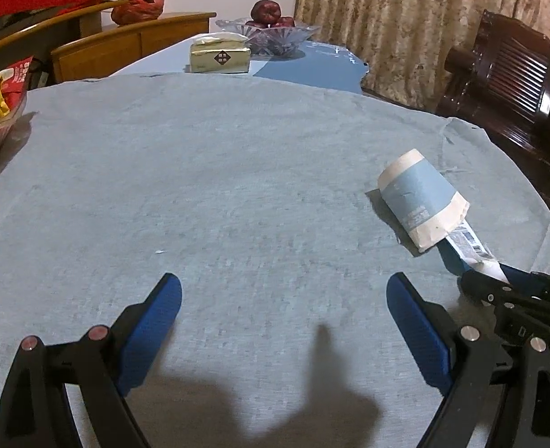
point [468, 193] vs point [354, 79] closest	Point [468, 193].
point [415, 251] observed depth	20.1 centimeters.
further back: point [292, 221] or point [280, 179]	Point [280, 179].
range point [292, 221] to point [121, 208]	14.7 centimeters.
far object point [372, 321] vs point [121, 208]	Point [121, 208].
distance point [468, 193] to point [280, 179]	21.7 centimeters.
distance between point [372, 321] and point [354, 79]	54.5 centimeters.
